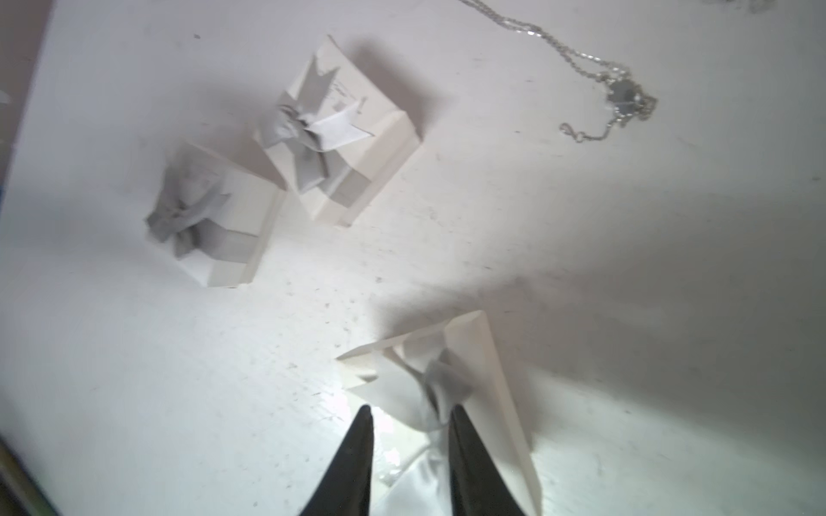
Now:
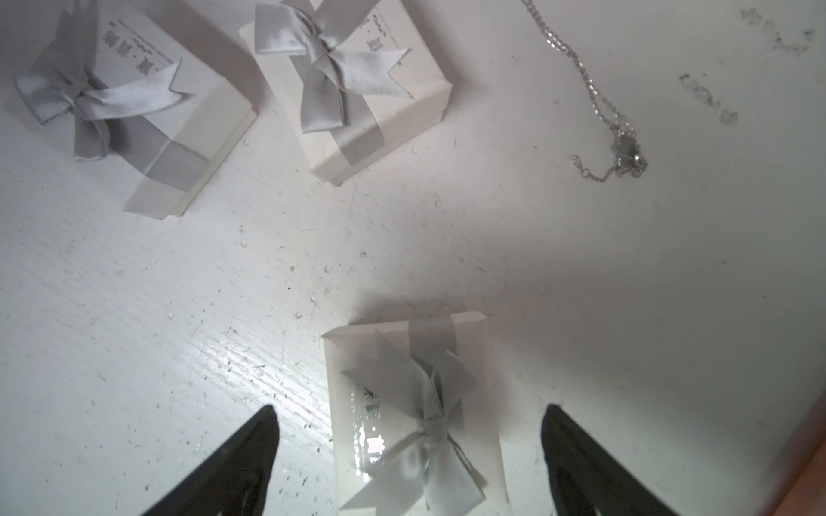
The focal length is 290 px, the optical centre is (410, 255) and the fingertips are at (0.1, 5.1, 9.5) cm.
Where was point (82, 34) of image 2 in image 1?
[173, 177]
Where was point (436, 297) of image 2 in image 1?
[449, 305]
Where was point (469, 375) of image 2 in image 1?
[459, 379]
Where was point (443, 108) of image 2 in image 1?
[413, 131]
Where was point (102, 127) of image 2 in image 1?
[187, 233]
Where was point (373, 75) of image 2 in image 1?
[341, 130]
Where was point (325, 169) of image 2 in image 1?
[325, 217]
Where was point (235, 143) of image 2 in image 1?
[274, 217]
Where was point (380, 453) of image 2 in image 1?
[397, 465]
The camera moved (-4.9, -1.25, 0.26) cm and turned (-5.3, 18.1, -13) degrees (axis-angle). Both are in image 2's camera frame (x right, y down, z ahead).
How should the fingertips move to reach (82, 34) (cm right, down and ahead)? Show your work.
Match in image 1: (173, 177)
Lens distortion: small
Corrected for the turn = (173, 177) rotated by (5.3, -18.1, 13) degrees = (-17, 15)
Shift in x = -17 - 82 = -99 px
Pixels from centre = -17 - 410 = -427 px
Depth = (focal length * move right - pixels from centre * move ahead) / shift = (290 * (-4.9) - (-427) * 0.26) / (-99) = (-1421 - (-111.02)) / (-99) = -1309.98 / (-99) = 13.2 cm
Right of the camera ≈ -15.0 cm
Down from the camera ≈ -9.4 cm
Offset = (right, down, depth) - fingertips = (-15.0, -9.4, 13.2) - (0.1, 5.1, 9.5) = (-15.1, -14.5, 3.7) cm
Between the fingers? no
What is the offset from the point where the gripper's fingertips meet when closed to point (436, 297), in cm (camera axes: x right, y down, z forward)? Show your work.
Match in image 1: (449, 305)
Lens distortion: small
Corrected for the turn = (449, 305) rotated by (5.3, -18.1, 13) degrees = (348, 275)
Shift in x = 348 - 436 = -88 px
Pixels from centre = 348 - 410 = -62 px
Depth = (focal length * move right - pixels from centre * move ahead) / shift = (290 * (-4.9) - (-62) * 0.26) / (-88) = (-1421 - (-16.12)) / (-88) = -1404.88 / (-88) = 16.0 cm
Right of the camera = (x - centre x) * depth / focal length = (436 - 410) * 16.0 / 290 = 1.4 cm
Down from the camera = (y - centre y) * depth / focal length = (297 - 255) * 16.0 / 290 = 2.3 cm
Offset = (right, down, depth) - fingertips = (1.4, 2.3, 16.0) - (0.1, 5.1, 9.5) = (1.3, -2.8, 6.5) cm
Between the fingers? no
